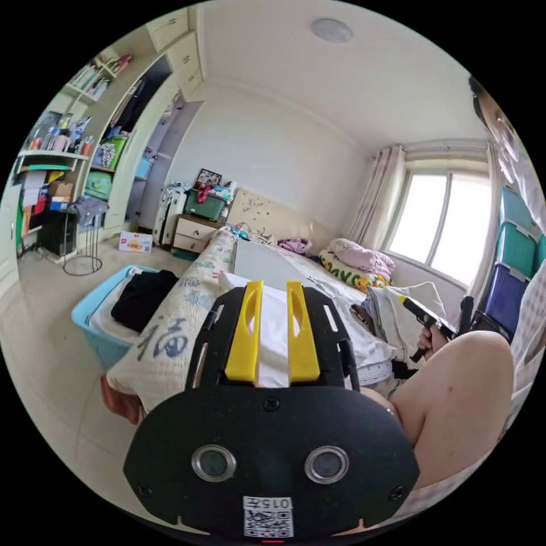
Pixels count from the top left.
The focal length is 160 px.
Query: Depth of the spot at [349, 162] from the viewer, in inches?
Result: ~91.0 in.
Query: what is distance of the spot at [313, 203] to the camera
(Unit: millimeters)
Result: ~2481 mm.
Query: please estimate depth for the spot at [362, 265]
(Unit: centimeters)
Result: ~151.6 cm.
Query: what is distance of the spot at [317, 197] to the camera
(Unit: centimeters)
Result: ~245.7 cm.
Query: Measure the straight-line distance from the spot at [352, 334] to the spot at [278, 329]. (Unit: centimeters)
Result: ~28.0 cm.
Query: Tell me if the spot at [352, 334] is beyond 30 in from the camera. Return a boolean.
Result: False
